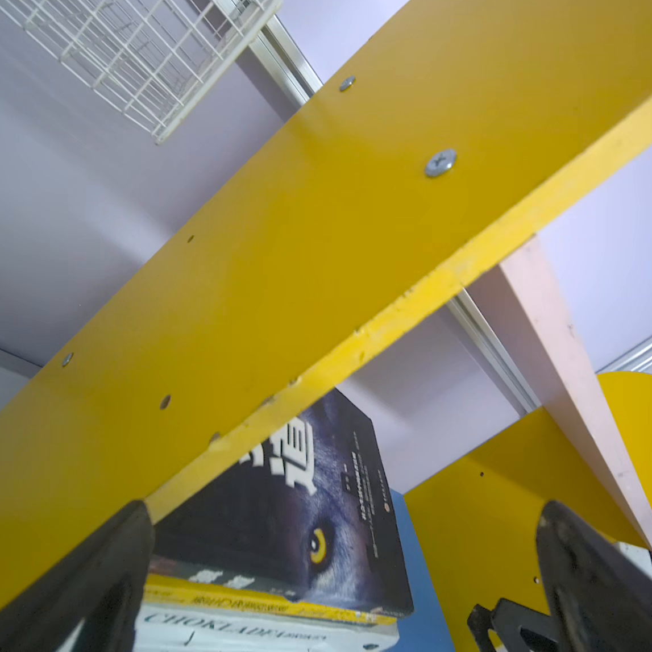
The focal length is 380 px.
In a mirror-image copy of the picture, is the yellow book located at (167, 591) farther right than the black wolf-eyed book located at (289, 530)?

Yes

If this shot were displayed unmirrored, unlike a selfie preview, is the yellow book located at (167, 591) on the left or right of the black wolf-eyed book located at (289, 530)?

Left

